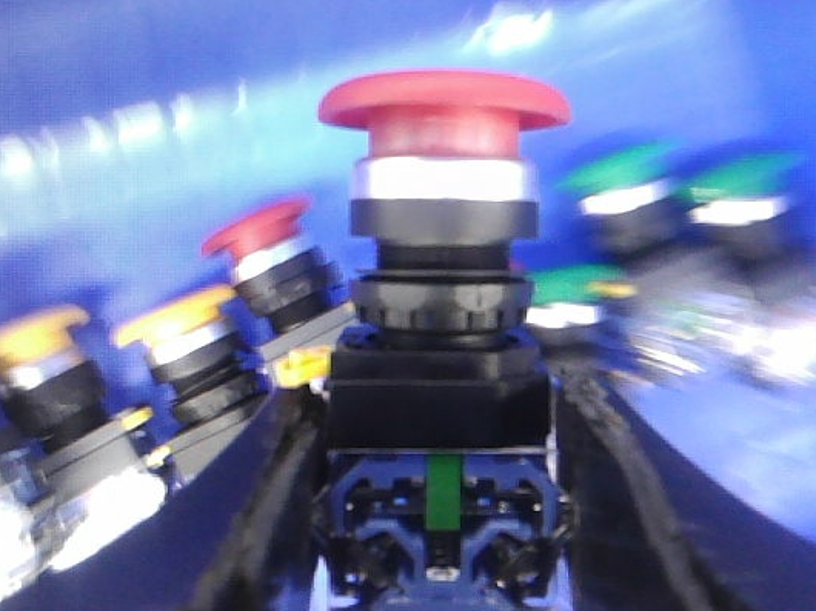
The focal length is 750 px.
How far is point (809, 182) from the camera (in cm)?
25.2
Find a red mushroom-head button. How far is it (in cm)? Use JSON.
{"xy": [433, 111], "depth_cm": 10.9}
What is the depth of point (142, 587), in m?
0.065
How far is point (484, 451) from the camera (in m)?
0.108
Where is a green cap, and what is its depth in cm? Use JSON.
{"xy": [755, 176], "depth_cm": 26.6}
